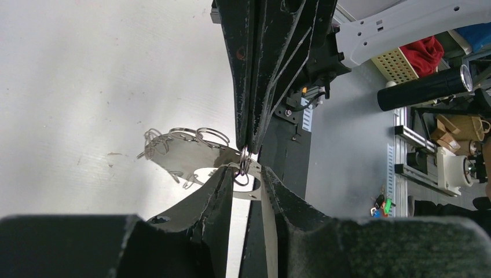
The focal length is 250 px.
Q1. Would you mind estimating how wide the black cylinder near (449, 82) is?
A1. about 0.065m

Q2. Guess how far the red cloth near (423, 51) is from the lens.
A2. about 0.781m

